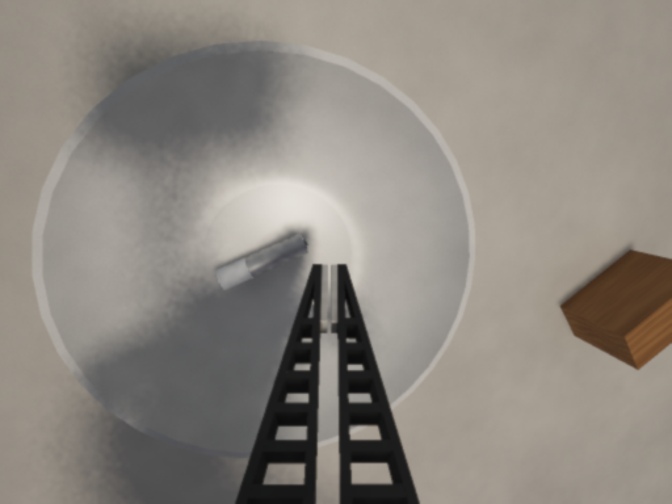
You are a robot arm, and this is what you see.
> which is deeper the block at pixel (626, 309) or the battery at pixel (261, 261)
The block.
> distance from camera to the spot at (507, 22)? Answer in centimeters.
Roughly 16.7 centimeters.
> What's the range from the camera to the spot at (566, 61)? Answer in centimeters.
Roughly 18.0 centimeters.
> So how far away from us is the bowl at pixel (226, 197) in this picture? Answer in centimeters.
Roughly 15.3 centimeters.
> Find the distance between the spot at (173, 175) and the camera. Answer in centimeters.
Roughly 13.9 centimeters.
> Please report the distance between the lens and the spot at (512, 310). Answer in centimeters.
Roughly 21.5 centimeters.
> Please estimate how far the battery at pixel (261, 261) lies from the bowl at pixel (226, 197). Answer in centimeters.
Roughly 3.4 centimeters.
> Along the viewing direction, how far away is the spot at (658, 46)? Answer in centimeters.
Roughly 19.1 centimeters.
